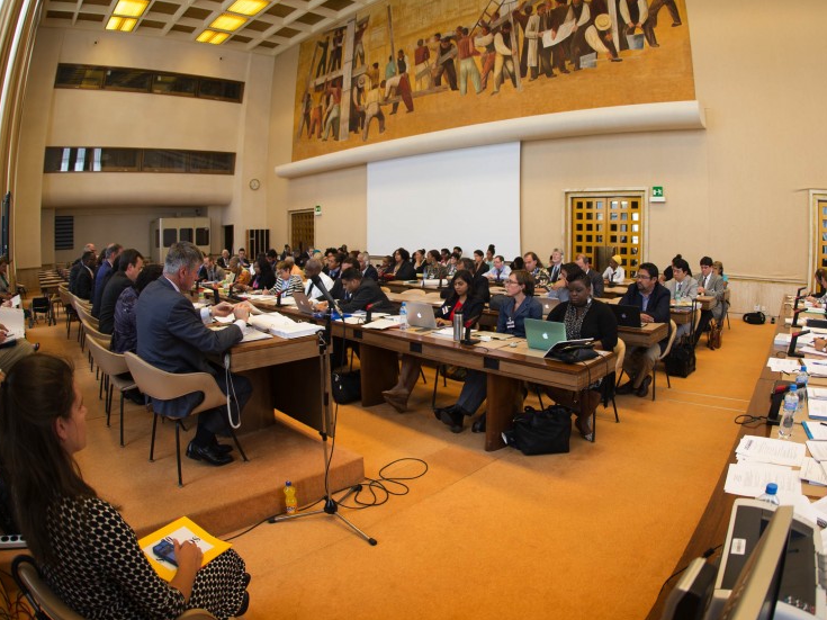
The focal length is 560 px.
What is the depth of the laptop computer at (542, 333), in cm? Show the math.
Opposite edges: (525, 335), (565, 335)
Real span ≈ 33.0 cm
Span in pixels = 565 - 525 = 40 px
Depth = focal length × real span / span in pixels = 560 × 33.0 / 40 = 462.0 cm
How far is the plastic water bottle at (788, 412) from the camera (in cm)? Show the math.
Opposite edges: (794, 385), (784, 439)
Real span ≈ 28.9 cm
Span in pixels = √((794 - 784)² + (439 - 385)²) = 55 px
Depth = focal length × real span / span in pixels = 560 × 28.9 / 55 = 294.3 cm
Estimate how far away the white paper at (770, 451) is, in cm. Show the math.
Opposite edges: (735, 447), (806, 457)
Real span ≈ 32.7 cm
Span in pixels = √((806 - 735)² + (457 - 447)²) = 72 px
Depth = focal length × real span / span in pixels = 560 × 32.7 / 72 = 254.3 cm
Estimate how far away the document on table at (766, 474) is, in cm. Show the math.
Opposite edges: (725, 475), (801, 488)
Real span ≈ 31.7 cm
Span in pixels = √((801 - 725)² + (488 - 475)²) = 77 px
Depth = focal length × real span / span in pixels = 560 × 31.7 / 77 = 230.5 cm
